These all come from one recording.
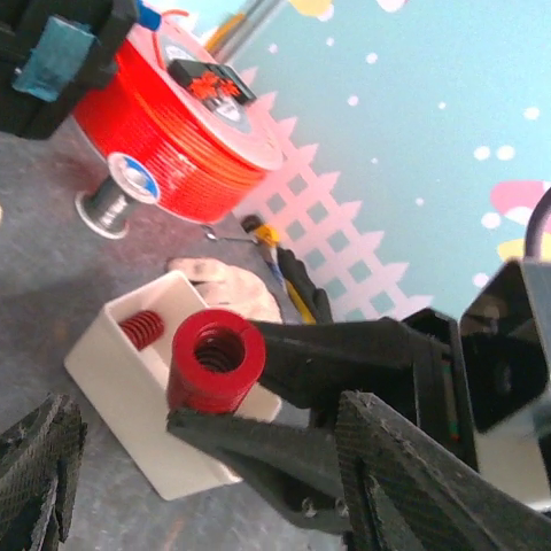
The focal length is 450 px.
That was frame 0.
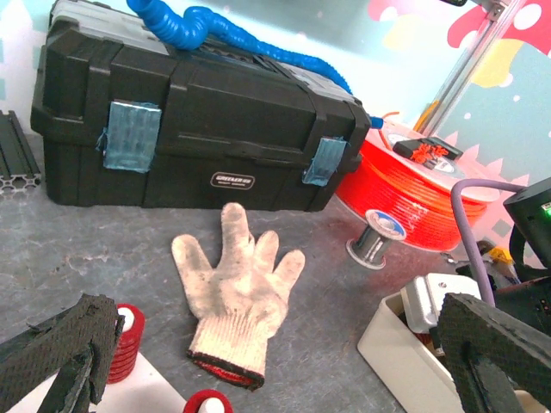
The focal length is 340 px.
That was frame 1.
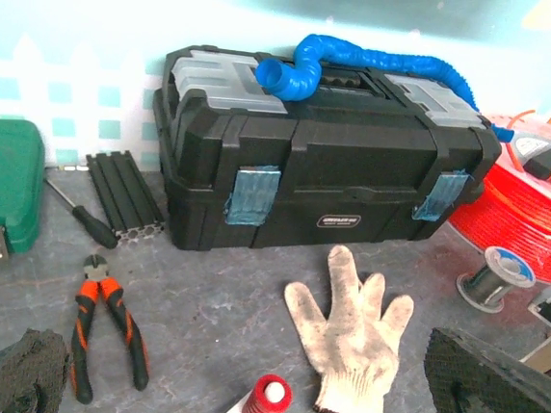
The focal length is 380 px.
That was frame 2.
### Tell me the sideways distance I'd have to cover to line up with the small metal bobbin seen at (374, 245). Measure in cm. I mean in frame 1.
right 13.1 cm

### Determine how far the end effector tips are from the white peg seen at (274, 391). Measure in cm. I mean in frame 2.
21.0 cm

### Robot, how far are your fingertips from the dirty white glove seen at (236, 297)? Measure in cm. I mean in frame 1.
23.3 cm

